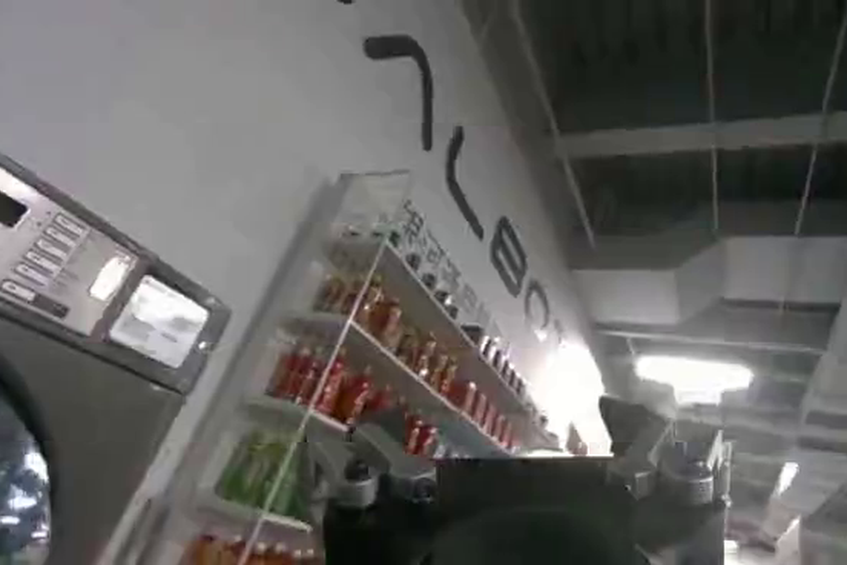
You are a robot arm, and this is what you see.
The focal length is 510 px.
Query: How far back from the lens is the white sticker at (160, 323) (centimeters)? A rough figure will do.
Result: about 64 cm
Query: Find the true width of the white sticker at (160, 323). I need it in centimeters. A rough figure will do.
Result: about 10 cm
